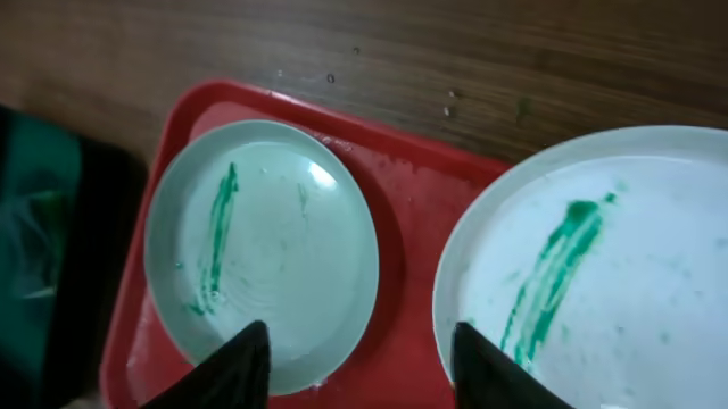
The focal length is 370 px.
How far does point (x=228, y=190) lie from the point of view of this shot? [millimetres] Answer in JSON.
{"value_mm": 274}

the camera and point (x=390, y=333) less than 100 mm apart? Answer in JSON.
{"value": false}

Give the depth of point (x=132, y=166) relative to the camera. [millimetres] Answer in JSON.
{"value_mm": 310}

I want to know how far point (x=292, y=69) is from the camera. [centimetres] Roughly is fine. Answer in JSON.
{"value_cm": 26}

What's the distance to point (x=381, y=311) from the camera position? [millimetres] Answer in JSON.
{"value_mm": 238}

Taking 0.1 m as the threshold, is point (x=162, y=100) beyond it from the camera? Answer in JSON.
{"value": true}

